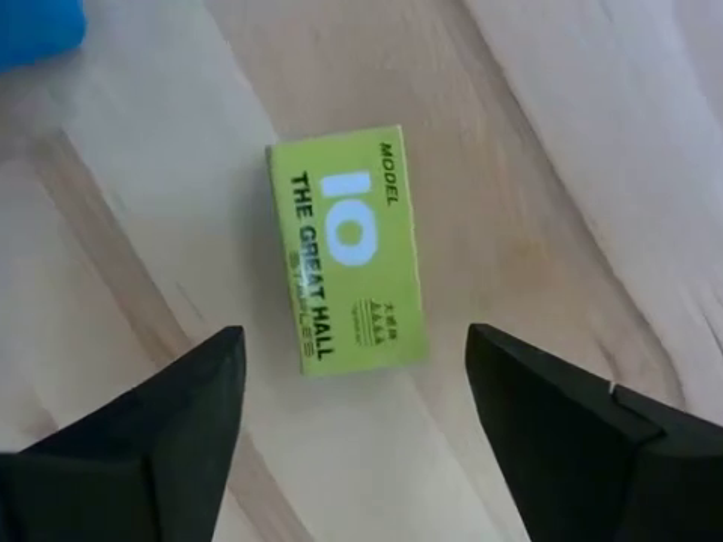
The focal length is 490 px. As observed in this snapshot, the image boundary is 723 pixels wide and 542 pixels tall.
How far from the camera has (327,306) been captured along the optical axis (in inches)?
4.27

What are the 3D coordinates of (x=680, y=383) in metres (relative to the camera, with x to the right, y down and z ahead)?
(0.078, 0.028, 0.126)

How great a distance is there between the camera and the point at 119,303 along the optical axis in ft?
0.385

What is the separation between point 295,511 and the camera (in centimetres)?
12.8

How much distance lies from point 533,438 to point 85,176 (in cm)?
11.1

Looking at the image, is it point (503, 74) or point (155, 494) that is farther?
point (503, 74)

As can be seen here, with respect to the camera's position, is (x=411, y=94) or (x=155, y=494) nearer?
(x=155, y=494)

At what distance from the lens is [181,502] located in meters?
0.067

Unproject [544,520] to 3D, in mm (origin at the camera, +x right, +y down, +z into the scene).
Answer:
(29, 40, 81)

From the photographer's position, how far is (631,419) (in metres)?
0.067

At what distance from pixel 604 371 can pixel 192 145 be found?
11.4 centimetres

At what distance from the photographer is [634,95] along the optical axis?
0.375 ft

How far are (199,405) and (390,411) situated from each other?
0.063m

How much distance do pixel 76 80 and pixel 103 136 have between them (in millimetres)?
14

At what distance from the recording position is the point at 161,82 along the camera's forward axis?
10.9cm

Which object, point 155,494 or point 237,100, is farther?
point 237,100

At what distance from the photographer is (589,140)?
0.116 meters

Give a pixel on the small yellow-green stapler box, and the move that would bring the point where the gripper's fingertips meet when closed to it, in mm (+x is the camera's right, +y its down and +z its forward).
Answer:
(347, 247), offset (-5, -23, -3)
